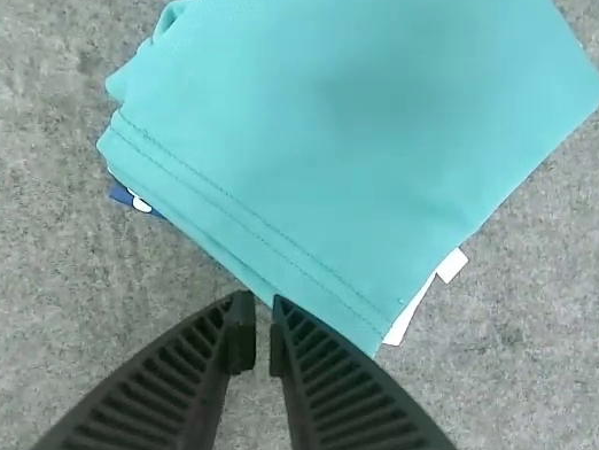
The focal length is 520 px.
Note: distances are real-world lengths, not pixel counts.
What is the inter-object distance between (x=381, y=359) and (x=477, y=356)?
0.190 feet

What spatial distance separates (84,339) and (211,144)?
0.137m

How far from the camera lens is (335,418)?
0.304 feet

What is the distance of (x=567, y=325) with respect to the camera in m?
0.311

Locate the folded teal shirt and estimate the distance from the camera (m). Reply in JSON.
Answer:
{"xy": [372, 109], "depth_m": 0.199}

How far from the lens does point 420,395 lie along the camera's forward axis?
0.986ft

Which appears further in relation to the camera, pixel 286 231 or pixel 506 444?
pixel 506 444

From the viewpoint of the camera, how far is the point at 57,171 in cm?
25.6

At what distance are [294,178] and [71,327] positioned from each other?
5.87 inches

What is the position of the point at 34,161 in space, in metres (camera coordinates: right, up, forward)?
(-0.130, 0.031, 0.253)

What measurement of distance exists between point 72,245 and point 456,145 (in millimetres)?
189

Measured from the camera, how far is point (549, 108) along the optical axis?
208 millimetres

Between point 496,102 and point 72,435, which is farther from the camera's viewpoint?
point 496,102

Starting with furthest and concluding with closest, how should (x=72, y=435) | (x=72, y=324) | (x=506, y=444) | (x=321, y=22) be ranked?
1. (x=506, y=444)
2. (x=72, y=324)
3. (x=321, y=22)
4. (x=72, y=435)

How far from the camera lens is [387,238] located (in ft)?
0.666

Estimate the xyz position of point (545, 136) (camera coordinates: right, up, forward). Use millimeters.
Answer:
(98, 36, 210)

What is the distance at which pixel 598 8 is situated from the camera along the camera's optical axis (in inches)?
11.59

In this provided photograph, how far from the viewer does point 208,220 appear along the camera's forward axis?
20.5 centimetres
